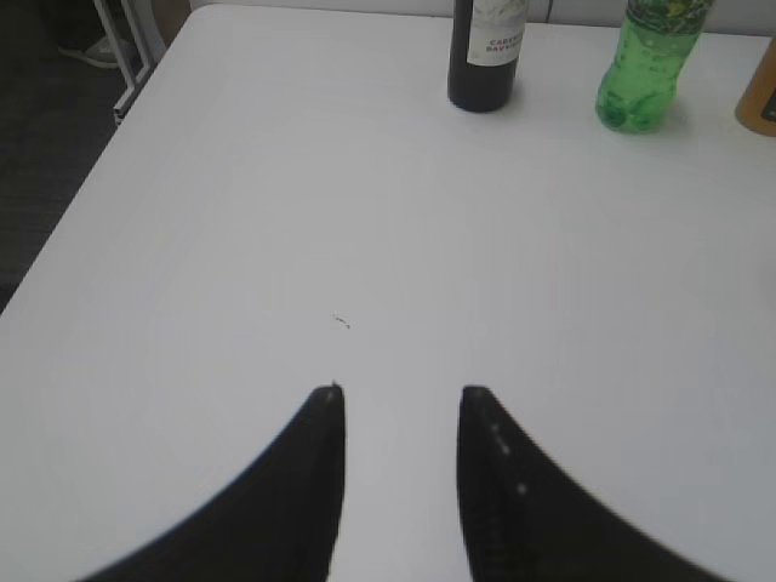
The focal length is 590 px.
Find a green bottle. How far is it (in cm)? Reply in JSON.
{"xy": [661, 29], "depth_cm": 43.3}
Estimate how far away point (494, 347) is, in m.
0.36
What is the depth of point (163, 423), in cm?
32.1
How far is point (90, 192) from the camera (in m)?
0.43
